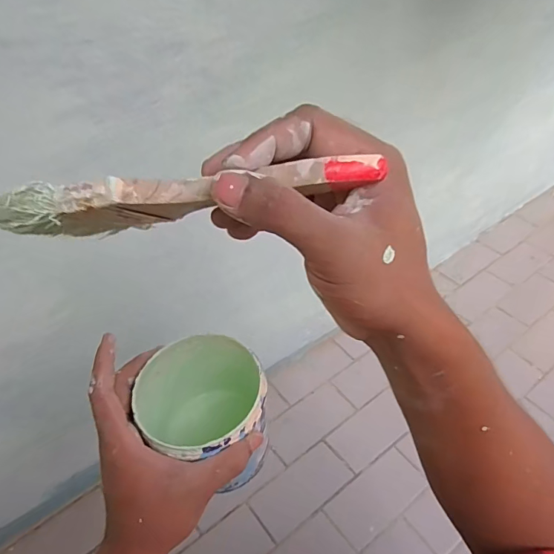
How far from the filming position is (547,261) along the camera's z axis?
1.184 m

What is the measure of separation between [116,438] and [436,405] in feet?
0.738

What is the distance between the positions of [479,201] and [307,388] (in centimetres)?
69.2

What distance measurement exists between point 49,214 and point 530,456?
0.309 m

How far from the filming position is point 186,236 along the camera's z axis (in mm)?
618

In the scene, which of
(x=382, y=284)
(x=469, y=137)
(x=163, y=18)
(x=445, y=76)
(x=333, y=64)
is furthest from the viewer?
(x=469, y=137)

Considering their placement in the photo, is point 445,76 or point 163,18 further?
point 445,76

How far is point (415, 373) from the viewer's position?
235 mm

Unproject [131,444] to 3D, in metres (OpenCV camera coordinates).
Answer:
(-0.105, 0.125, 0.295)

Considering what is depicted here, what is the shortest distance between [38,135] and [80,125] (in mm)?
43

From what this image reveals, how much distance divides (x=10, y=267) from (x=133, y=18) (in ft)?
0.959

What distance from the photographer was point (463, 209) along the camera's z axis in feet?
3.603

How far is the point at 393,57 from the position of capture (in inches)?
26.66

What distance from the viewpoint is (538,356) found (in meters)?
0.965

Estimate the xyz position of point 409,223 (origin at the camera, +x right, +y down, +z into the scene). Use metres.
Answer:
(0.066, -0.023, 0.205)

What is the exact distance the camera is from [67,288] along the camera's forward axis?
21.48 inches

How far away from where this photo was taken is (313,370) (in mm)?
968

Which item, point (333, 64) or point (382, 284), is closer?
point (382, 284)

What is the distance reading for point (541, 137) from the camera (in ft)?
3.730

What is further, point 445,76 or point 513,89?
point 513,89

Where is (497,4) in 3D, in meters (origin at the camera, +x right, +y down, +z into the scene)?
(0.369, -0.441, 0.740)

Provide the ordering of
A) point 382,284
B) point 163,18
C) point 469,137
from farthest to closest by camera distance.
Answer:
point 469,137, point 163,18, point 382,284

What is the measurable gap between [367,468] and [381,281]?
2.355ft
